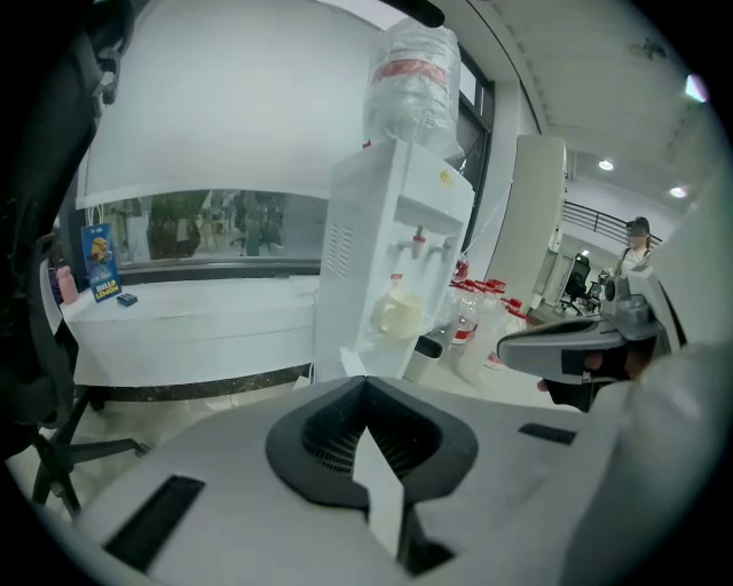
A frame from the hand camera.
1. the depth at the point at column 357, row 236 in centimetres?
34.3 cm.
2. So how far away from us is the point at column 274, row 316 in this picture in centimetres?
53.8 cm.
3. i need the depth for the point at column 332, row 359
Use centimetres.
50.5 cm.
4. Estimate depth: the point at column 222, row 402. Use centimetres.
50.3 cm.
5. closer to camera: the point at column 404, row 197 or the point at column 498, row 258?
The point at column 404, row 197.
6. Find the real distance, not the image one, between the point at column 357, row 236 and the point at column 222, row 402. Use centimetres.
79.0 cm.
